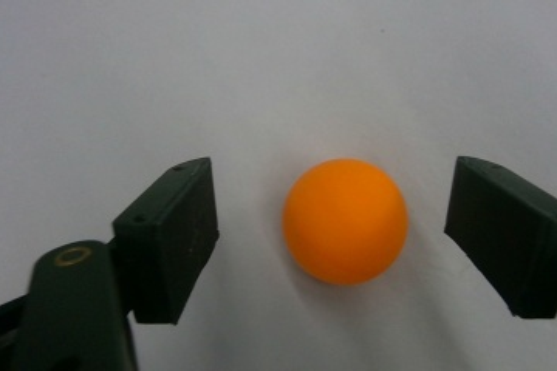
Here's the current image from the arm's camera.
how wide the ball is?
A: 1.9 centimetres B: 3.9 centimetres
B
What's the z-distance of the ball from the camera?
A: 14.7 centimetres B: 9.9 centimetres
B
